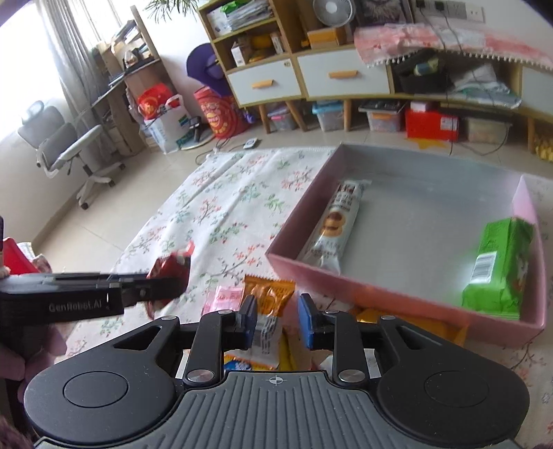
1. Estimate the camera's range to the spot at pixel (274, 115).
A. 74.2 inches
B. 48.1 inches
B.
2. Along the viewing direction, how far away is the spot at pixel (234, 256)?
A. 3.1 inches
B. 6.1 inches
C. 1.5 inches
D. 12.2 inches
D.
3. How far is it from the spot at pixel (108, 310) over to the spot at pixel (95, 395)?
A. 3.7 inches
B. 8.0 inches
A.
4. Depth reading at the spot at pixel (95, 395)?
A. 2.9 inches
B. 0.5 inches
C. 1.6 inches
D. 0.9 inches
C.
